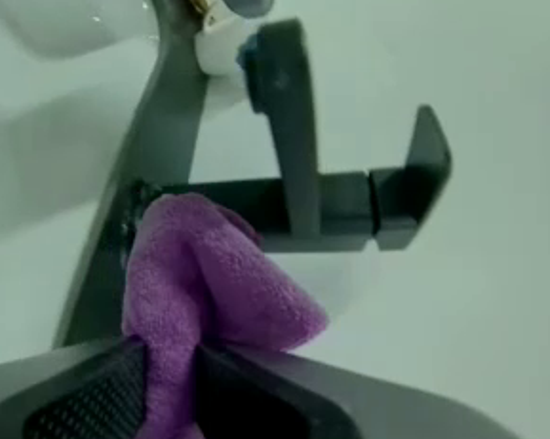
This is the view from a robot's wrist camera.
Question: Between pixel (219, 306) and pixel (124, 192), which is at greater depth? Return JSON.
Answer: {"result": "pixel (124, 192)"}

Question: Range to the cloth @ (212, 278) in millimeters? Return JSON.
Answer: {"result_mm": 103}

Question: Which one is less deep in the scene, pixel (221, 168) or pixel (139, 413)? Return JSON.
Answer: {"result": "pixel (139, 413)"}

Question: Pixel (117, 363) or pixel (19, 270): which one is farther away from the camera? Return JSON.
Answer: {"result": "pixel (19, 270)"}

